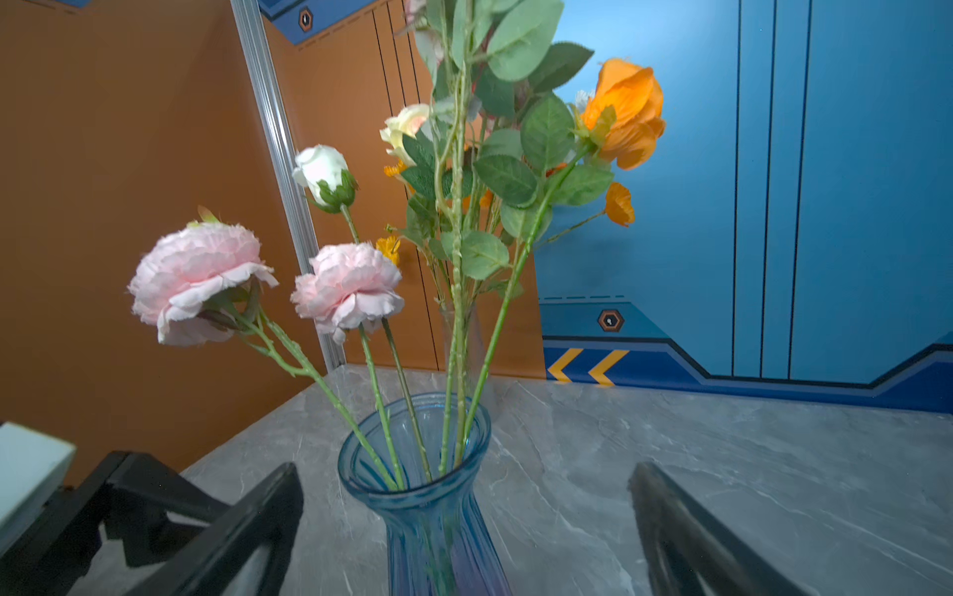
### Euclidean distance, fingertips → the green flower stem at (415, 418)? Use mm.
Estimated at 166 millimeters.

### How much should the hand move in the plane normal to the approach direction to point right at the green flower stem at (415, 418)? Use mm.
To center the green flower stem at (415, 418) on the tool axis, the gripper moves 35 millimeters to the left and 107 millimeters down.

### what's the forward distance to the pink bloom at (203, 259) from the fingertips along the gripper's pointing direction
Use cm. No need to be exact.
Looks like 11 centimeters.

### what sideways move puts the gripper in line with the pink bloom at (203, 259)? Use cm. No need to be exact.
14 centimeters to the left to line up with the pink bloom at (203, 259).

